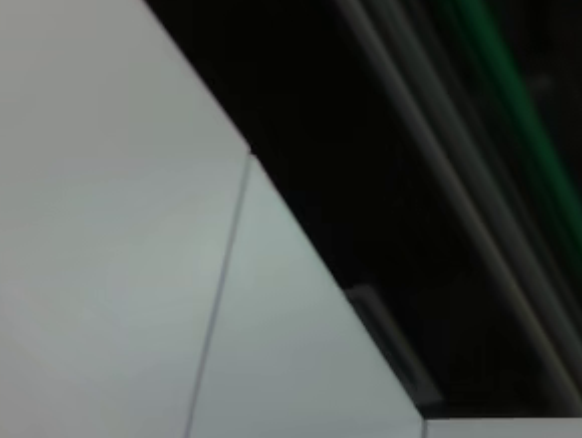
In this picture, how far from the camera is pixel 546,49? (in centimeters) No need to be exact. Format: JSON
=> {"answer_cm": 237}
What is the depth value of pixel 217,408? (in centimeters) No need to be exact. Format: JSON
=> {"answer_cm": 87}
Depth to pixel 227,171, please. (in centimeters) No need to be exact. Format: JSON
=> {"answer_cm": 97}
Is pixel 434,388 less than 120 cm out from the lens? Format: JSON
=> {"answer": false}
